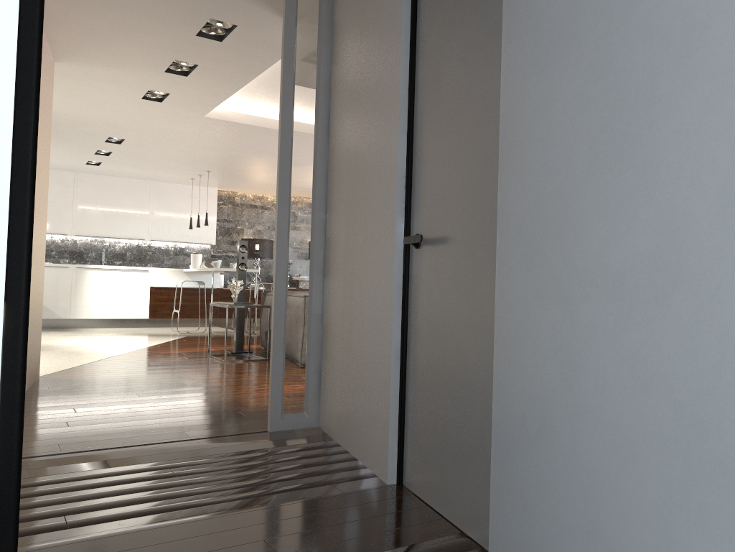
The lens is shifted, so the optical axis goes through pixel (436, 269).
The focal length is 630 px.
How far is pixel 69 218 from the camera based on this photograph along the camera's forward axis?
10150mm

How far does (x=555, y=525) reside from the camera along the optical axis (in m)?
1.20

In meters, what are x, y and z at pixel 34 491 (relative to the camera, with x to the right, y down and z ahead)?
(-1.47, 0.81, 2.31)

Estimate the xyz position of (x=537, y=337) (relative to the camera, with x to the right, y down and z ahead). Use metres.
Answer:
(0.20, 0.14, 1.28)

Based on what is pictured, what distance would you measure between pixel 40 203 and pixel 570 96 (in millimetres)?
4641

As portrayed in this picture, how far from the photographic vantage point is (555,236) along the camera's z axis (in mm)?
1240

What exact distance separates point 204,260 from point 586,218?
1148cm

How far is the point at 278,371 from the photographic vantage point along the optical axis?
3.37m

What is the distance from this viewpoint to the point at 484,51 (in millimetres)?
2033

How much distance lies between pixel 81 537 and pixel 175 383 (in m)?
3.09

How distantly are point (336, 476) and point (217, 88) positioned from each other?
4172 millimetres

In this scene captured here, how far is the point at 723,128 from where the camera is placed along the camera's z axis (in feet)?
2.92

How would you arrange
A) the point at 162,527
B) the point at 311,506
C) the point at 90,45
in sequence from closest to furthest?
1. the point at 162,527
2. the point at 311,506
3. the point at 90,45

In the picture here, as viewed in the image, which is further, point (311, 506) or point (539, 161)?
point (311, 506)

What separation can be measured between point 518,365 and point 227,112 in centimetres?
617

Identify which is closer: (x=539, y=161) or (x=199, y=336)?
(x=539, y=161)

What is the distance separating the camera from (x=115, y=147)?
27.0ft

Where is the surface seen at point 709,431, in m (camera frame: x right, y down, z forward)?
(0.38, 0.23, 0.89)

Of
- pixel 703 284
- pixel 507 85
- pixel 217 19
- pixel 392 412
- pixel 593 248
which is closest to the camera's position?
pixel 703 284

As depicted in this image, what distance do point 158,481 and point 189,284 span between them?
29.6 ft

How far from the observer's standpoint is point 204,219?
11367mm

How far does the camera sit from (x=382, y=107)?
274 cm

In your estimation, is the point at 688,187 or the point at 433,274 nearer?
the point at 688,187
